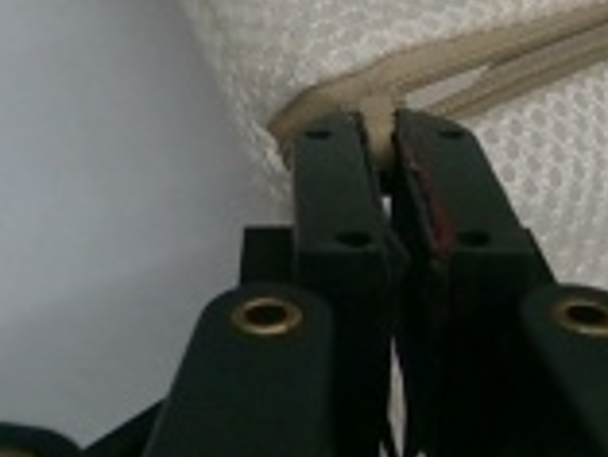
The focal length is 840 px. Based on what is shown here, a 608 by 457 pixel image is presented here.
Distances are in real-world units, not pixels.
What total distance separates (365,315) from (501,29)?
0.384 feet

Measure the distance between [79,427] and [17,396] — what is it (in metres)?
0.013

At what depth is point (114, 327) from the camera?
170 mm

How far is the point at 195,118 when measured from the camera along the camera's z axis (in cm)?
19.9

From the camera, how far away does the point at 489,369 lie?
0.082 m

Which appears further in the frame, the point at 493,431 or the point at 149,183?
the point at 149,183

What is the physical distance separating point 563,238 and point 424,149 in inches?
2.79

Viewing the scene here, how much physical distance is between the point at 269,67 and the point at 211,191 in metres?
0.040

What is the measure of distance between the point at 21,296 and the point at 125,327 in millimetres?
22

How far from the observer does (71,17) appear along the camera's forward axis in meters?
0.208

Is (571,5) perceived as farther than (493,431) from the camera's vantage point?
Yes

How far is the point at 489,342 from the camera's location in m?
0.082

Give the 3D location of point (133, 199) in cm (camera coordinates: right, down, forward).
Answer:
(-3.8, -0.7, 18.5)

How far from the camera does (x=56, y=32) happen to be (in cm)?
20.5

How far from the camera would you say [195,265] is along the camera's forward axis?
0.591 feet

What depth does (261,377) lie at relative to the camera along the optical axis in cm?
6.8

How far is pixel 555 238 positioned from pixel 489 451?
3.51 inches

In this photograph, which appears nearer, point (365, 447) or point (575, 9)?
point (365, 447)

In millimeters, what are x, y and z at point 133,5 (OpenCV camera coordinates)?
(-45, -58, 214)

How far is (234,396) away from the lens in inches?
2.58

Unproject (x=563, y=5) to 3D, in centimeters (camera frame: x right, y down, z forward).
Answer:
(5.9, -5.1, 18.8)
